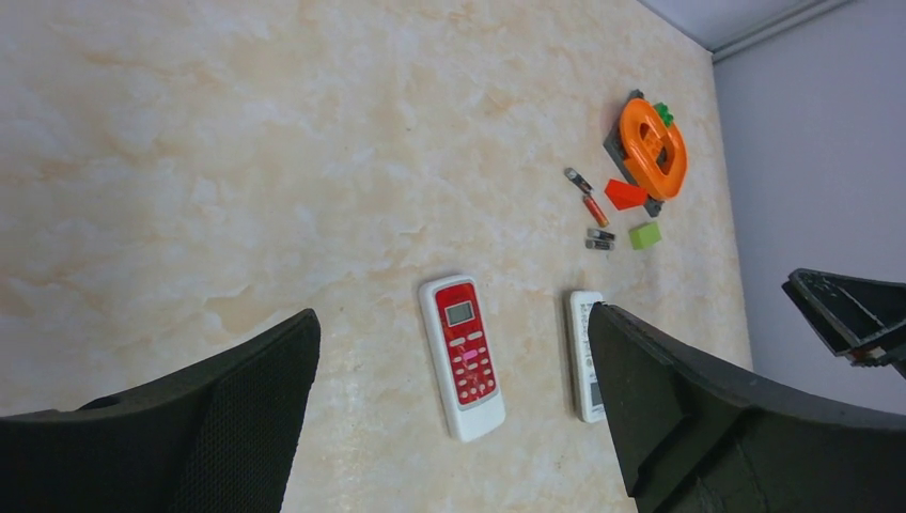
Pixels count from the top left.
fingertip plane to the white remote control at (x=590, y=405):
10.1 cm
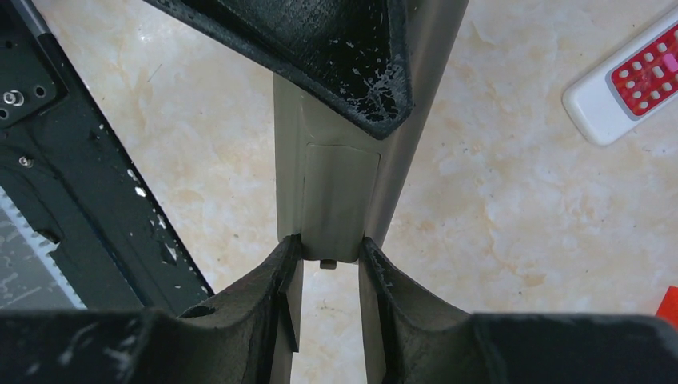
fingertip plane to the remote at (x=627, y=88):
14.4 cm
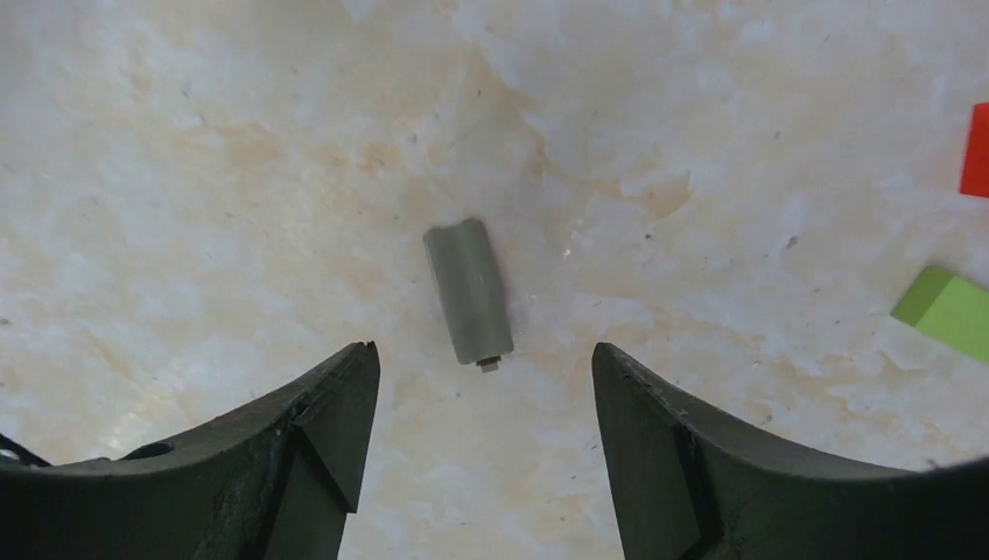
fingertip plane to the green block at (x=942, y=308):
4.2 cm
